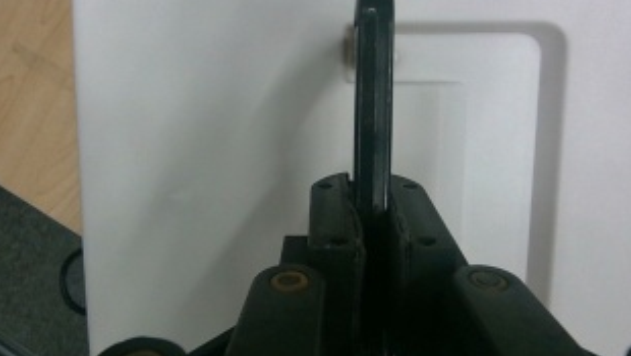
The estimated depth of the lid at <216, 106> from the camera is 153 mm.
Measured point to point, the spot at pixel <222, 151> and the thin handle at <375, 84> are 86 mm apart.
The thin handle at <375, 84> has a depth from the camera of 82 mm.
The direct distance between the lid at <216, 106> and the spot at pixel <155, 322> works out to 85 mm.
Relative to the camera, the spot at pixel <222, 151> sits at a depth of 156 mm.
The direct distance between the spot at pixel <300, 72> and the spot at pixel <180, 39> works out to 42 mm.
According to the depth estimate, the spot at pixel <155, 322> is 167 mm from the camera.
